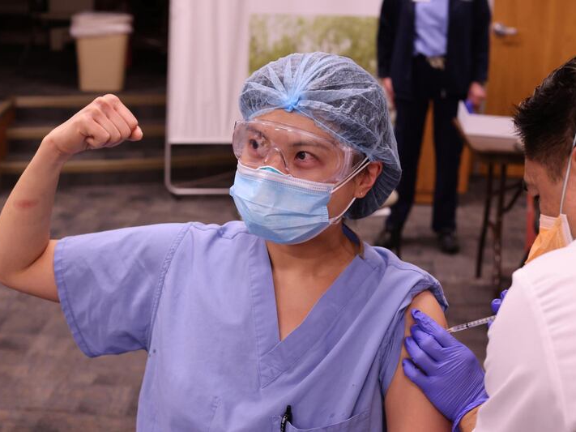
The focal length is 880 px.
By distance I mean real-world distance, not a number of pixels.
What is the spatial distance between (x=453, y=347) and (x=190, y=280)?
1.55 feet

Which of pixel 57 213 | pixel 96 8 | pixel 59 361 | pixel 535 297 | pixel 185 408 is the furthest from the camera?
pixel 96 8

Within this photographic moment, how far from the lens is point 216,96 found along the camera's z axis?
5.03 metres

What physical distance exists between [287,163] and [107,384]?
6.30 feet

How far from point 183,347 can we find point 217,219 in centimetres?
352

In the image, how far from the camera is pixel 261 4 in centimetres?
479

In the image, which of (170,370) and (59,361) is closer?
(170,370)

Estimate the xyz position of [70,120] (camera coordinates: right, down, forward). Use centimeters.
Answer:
(-37, -16, 148)

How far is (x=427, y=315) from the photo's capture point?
59.6 inches

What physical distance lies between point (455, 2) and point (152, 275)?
3057 mm

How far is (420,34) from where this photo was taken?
4.26 meters

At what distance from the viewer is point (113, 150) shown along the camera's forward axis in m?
5.74

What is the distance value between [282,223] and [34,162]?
0.44m

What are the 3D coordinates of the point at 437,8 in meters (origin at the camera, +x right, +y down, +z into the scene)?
(0.72, -1.00, 4.24)

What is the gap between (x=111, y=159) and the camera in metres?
5.62

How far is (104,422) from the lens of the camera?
2.95 meters

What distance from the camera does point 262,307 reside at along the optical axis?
154cm

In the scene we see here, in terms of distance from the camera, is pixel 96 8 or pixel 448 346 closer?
pixel 448 346

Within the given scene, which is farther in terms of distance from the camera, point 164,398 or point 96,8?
point 96,8

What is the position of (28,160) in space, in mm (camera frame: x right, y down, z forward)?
(-1579, -336, 5374)

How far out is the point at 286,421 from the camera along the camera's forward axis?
1.42 meters

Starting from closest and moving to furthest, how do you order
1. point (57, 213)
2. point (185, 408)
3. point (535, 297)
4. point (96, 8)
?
point (535, 297) < point (185, 408) < point (57, 213) < point (96, 8)

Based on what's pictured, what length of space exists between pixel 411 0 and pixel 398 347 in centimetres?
303
